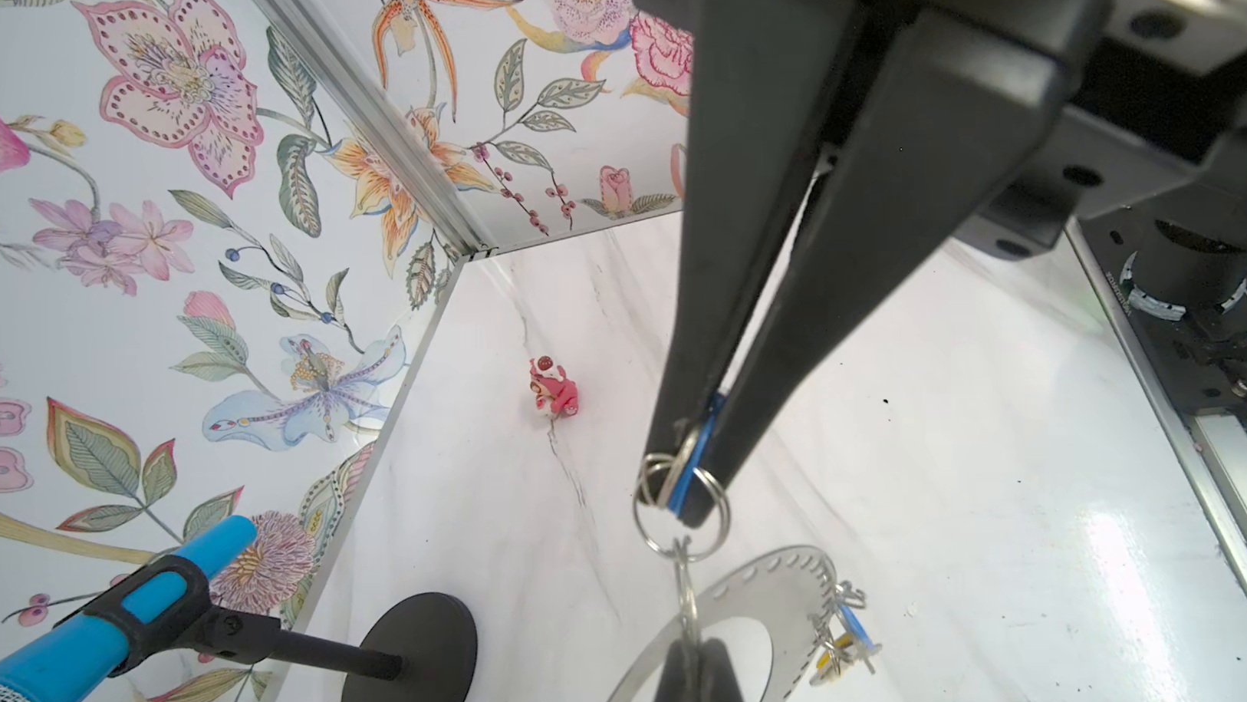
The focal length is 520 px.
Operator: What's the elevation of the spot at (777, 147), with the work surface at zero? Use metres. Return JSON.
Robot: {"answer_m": 0.341}
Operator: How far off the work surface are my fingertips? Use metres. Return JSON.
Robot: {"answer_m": 0.278}
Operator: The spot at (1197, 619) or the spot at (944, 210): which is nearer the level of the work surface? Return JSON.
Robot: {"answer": "spot at (1197, 619)"}
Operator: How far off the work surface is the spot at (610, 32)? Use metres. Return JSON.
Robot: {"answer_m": 0.172}
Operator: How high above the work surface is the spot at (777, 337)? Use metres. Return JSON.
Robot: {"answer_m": 0.322}
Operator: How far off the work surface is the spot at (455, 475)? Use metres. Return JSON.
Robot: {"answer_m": 0.000}
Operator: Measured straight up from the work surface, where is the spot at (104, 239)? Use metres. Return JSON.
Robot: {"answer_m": 0.262}
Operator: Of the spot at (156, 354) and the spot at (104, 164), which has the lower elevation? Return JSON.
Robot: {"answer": "spot at (156, 354)"}
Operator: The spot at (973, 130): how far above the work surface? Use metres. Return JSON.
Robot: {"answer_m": 0.338}
